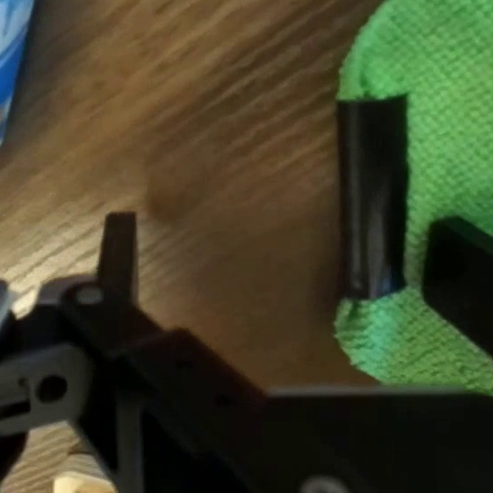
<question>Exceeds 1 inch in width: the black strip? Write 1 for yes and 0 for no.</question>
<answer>0</answer>
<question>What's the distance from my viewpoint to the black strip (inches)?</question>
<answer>approximately 5.8 inches</answer>
